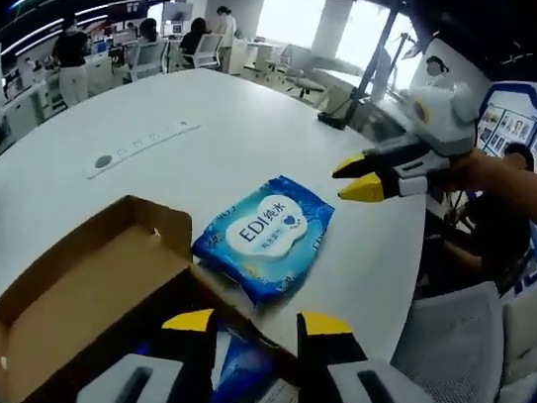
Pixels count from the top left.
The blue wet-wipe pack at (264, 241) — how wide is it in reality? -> 11.8 cm.
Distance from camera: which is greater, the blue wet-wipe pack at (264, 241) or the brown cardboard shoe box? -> The blue wet-wipe pack.
